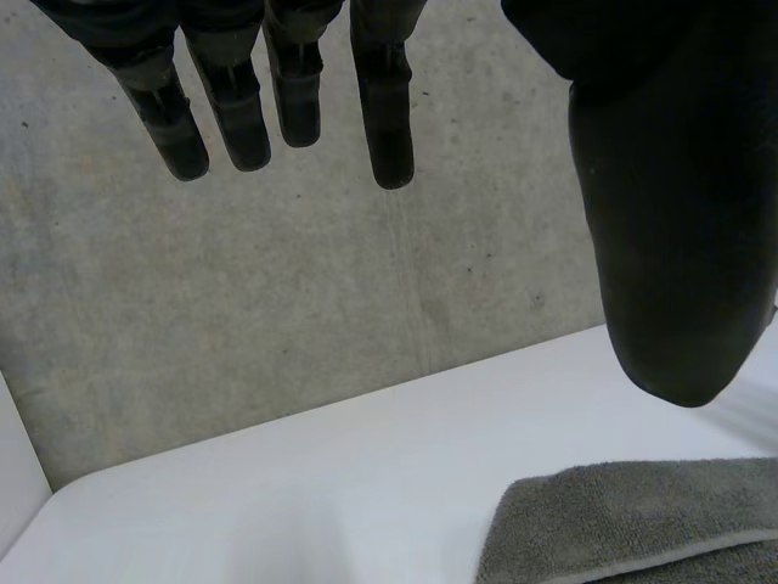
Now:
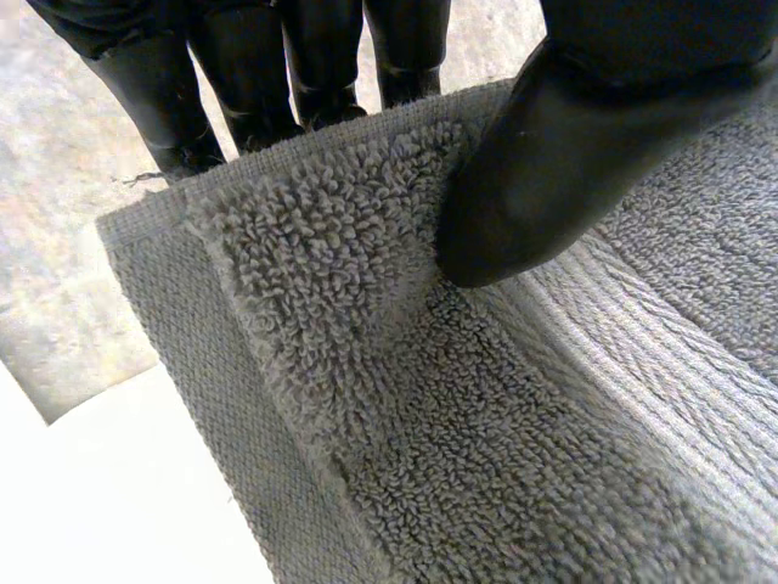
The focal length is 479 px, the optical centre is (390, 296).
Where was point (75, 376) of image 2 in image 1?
[85, 452]
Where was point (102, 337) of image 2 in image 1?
[112, 424]
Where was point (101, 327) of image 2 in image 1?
[113, 416]
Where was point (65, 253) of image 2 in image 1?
[98, 354]
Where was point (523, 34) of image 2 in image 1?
[525, 219]
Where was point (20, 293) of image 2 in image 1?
[55, 380]
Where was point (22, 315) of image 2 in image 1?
[54, 398]
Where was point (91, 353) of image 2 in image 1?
[101, 435]
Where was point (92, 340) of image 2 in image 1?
[104, 425]
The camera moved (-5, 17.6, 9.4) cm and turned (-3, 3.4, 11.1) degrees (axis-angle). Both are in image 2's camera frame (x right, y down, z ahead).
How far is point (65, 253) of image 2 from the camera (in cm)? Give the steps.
Match in image 1: (98, 354)
Lens distortion: small
Without the rotation = (98, 354) rotated by (3, -3.4, -11.1) degrees = (75, 390)
Shift in y = 390 - 253 = 137 px
Pixels from centre = 390 - 296 = 94 px
Depth = (focal length * move down - pixels from centre * move ahead) / shift = (479 * 17.6 - 94 * 9.4) / 137 = (8430.4 - 883.6) / 137 = 7546.8 / 137 = 55.1 cm
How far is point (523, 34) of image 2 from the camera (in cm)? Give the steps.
Match in image 1: (525, 219)
Lens distortion: small
Without the rotation = (525, 219) rotated by (3, -3.4, -11.1) degrees = (477, 173)
Shift in y = 173 - 34 = 139 px
Pixels from centre = 173 - 296 = -123 px
Depth = (focal length * move down - pixels from centre * move ahead) / shift = (479 * 17.6 - (-123) * 9.4) / 139 = (8430.4 - (-1156.2)) / 139 = 9586.6 / 139 = 69.0 cm
